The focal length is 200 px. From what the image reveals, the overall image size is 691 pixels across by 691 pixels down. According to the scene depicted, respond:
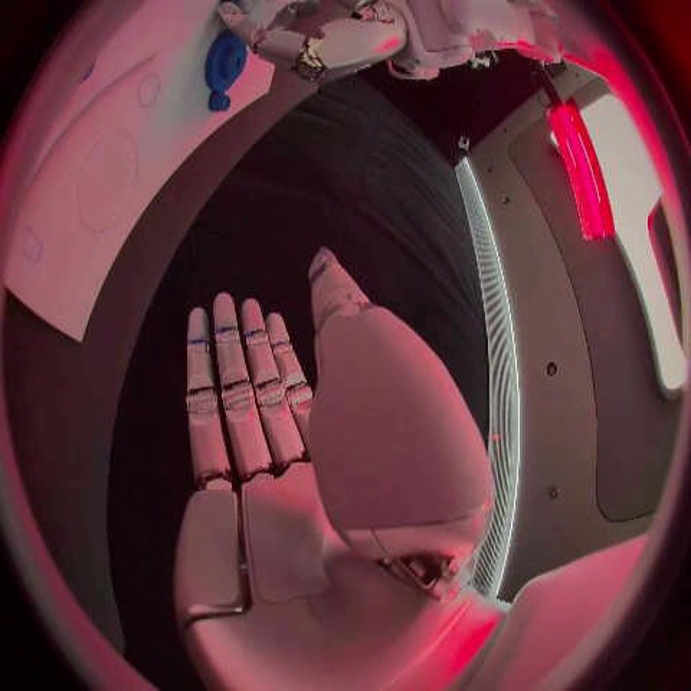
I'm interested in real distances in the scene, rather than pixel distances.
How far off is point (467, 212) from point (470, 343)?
1429 millimetres

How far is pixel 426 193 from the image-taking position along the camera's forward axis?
134.6 centimetres

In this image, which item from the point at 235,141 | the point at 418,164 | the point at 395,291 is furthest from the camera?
the point at 418,164

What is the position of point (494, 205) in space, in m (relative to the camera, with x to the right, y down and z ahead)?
(1.594, -1.157, 1.453)

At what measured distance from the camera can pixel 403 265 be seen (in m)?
1.02

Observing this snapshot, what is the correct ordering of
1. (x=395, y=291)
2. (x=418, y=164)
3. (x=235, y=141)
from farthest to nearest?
(x=418, y=164)
(x=395, y=291)
(x=235, y=141)

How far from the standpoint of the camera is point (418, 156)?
57.62 inches

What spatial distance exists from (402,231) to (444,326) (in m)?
0.53

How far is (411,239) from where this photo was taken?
109.6 cm

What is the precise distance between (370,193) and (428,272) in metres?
0.52

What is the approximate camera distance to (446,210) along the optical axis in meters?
1.47

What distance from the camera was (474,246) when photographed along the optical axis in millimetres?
1645

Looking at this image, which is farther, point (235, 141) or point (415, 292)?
point (415, 292)

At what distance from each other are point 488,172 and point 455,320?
5.642 ft

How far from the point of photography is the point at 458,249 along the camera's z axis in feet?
4.62

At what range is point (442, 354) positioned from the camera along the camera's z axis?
1.02m

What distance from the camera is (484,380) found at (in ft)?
4.09

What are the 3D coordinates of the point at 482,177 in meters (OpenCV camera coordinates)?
(1.638, -1.539, 1.578)

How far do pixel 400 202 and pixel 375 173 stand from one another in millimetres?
230

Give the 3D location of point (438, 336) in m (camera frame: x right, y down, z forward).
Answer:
(0.568, -0.036, 1.058)

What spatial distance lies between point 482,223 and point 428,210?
89.9 centimetres

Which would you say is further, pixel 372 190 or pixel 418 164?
pixel 418 164

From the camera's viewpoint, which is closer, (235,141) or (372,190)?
(235,141)
